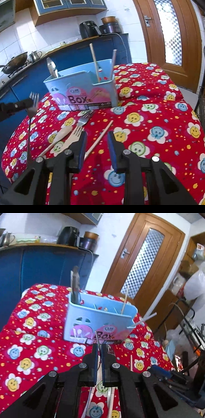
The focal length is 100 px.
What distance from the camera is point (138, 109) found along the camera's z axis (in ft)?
0.684

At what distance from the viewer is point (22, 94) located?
1.874ft

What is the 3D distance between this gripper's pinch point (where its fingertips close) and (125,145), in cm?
5.9

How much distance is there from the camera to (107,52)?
1.083m

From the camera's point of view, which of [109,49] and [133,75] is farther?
[109,49]

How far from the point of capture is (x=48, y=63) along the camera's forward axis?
0.260 m

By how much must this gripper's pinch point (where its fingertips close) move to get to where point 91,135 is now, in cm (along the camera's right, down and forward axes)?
(-1.5, 2.0, 6.1)

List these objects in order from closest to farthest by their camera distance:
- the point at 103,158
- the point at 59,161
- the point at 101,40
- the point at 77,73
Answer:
1. the point at 59,161
2. the point at 103,158
3. the point at 77,73
4. the point at 101,40

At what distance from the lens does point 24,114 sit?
0.614 meters

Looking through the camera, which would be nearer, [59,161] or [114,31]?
[59,161]

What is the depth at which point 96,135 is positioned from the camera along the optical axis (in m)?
0.183

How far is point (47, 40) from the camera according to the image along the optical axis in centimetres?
93.4

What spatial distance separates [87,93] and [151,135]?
0.165 m

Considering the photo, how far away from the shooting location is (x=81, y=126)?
208 mm

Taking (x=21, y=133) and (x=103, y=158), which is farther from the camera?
(x=21, y=133)

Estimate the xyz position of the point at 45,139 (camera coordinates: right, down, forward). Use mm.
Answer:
(-148, 95, 205)

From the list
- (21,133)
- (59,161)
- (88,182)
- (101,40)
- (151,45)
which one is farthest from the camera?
(151,45)

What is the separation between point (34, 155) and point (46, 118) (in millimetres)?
131

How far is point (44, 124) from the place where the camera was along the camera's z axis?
0.256m

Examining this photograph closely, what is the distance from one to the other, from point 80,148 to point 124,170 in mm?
46

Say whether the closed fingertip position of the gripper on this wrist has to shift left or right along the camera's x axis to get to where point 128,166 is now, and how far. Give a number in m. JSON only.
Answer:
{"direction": "right", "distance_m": 0.027}

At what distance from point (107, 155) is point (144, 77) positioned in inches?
11.37

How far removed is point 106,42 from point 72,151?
4.027ft

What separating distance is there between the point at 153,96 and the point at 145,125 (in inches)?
4.72

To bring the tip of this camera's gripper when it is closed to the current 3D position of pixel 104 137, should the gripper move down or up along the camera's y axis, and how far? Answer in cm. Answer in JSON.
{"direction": "down", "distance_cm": 2.0}

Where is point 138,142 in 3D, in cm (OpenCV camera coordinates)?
(6.3, 6.7, 14.7)

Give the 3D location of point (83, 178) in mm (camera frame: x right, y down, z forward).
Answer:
(-29, 121, 116)
